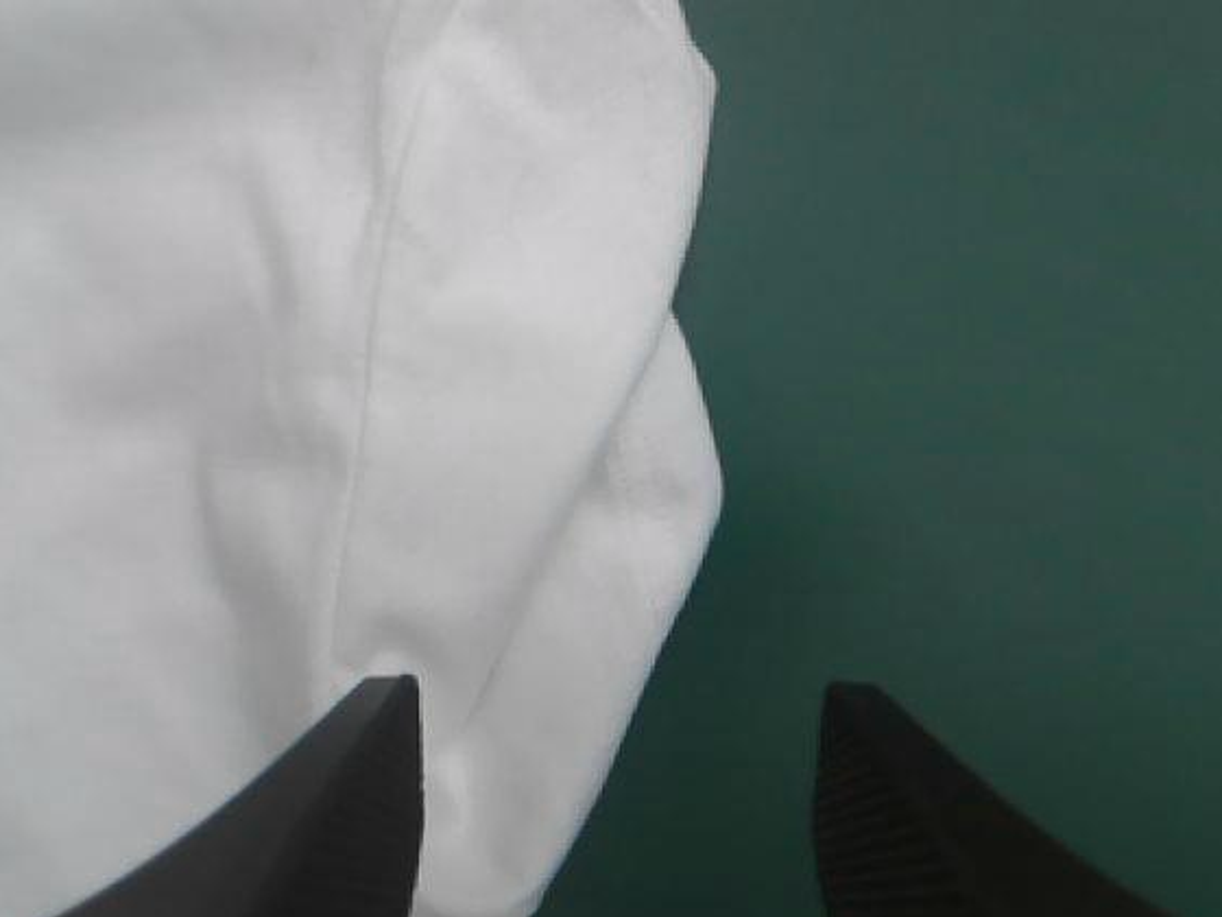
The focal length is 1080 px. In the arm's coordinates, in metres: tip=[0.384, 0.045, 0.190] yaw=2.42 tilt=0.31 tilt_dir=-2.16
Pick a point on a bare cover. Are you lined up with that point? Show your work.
Bare cover: pixel (511, 328)
Going straight down, the gripper lands at: (631, 613)
Error right in the image ≈ -0.024 m
Error up in the image ≈ 0.055 m
Image right, in the arm's axes = (cos(yaw), sin(yaw)) = (cos(2.42), sin(2.42)) = (-0.751, 0.661)
Image up, in the arm's axes = (-sin(yaw), cos(yaw)) = (-0.661, -0.751)
Move = error right × image right + error up × image up = -0.024 × (-0.751, 0.661) + 0.055 × (-0.661, -0.751) = (-0.018, -0.057) m
New position = tip + move = (0.384, 0.045) + (-0.018, -0.057) = (0.366, -0.012) m
Distance to move = √((-0.018)² + (-0.057)²) = 0.060 m
Lined up (within 0.02 m)? 0.060 ≥ 0.02, so no
